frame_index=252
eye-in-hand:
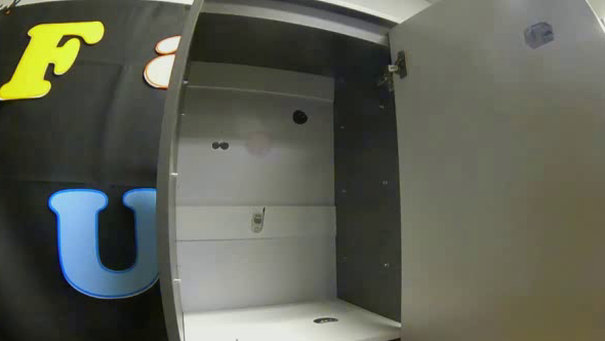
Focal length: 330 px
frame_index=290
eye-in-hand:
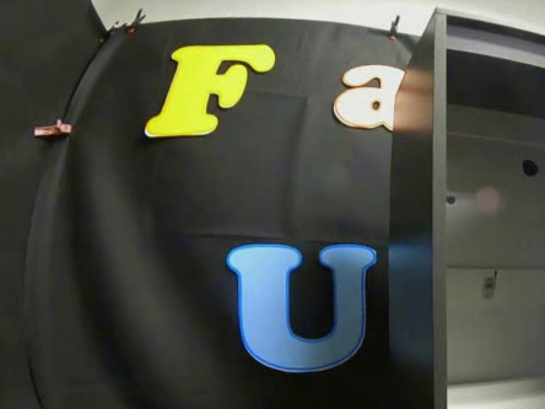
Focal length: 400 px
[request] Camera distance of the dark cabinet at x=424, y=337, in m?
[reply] Approximately 0.390 metres
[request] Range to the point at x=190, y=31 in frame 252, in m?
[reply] Approximately 0.420 metres
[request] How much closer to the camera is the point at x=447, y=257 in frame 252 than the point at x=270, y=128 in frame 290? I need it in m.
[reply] 0.557 metres
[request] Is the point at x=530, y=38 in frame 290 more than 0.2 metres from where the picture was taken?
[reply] Yes
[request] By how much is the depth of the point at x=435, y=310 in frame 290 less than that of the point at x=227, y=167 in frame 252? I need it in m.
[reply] 0.342 metres
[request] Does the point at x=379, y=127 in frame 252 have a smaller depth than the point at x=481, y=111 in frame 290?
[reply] Yes
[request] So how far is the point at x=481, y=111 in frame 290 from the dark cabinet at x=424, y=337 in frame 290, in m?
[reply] Approximately 0.582 metres
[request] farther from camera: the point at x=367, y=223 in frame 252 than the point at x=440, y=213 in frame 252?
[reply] Yes
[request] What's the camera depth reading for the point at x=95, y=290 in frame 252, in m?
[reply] Approximately 0.657 metres
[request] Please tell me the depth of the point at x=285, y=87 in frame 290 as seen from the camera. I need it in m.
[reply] Approximately 0.995 metres
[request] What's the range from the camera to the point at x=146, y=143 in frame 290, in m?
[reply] Approximately 0.951 metres
